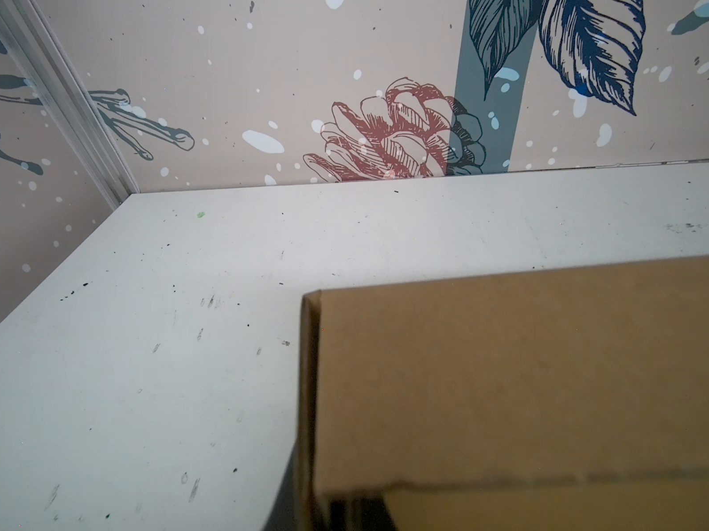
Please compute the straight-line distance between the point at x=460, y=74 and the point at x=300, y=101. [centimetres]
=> 21.5
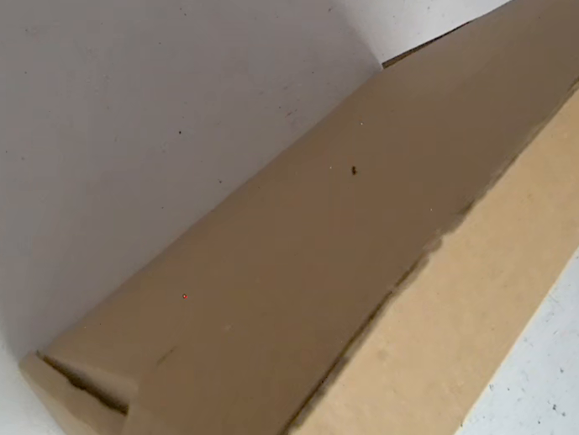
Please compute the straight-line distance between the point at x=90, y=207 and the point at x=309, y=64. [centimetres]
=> 16.7
